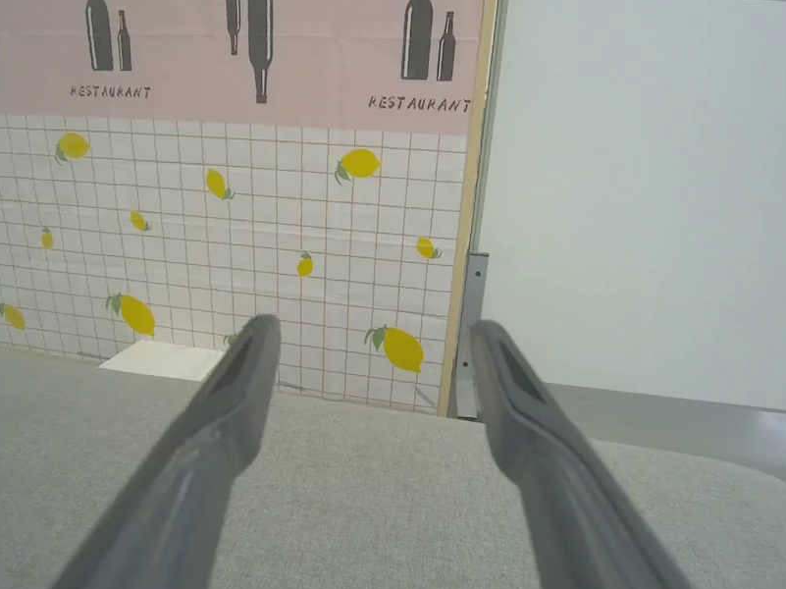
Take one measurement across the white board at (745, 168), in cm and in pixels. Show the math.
Real size ≈ 78.4 cm
Opposite edges: (725, 401), (761, 1)
Size in the image = √((761 − 725)² + (401 − 1)²) = 402 px
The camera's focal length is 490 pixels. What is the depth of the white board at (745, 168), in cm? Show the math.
Distance from the camera = focal length × real size / size in the image = 490 × 78.4 / 402 = 95.6 cm
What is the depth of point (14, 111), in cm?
97.5
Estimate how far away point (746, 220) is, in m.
0.925
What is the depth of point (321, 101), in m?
0.857
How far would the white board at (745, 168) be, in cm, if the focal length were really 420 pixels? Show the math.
Distance from the camera = focal length × real size / size in the image = 420 × 78.4 / 402 = 81.9 cm
